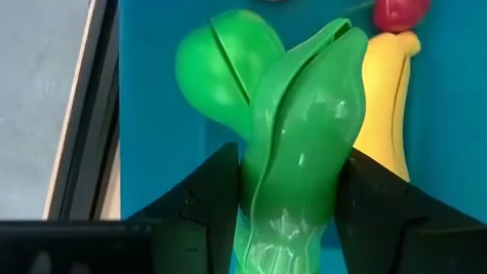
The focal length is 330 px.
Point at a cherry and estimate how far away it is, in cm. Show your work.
Position in the image: (401, 8)
Opposite edges: (374, 3), (430, 3)
Span in pixels = 430 - 374 = 56 px
Real span ≈ 2.3 cm
Depth = focal length * real span / span in pixels = 330 * 2.3 / 56 = 13.6 cm
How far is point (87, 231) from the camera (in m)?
0.04
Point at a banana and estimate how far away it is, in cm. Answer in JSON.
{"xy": [392, 48], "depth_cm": 14.0}
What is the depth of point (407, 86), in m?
0.16
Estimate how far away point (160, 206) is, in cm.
6.4
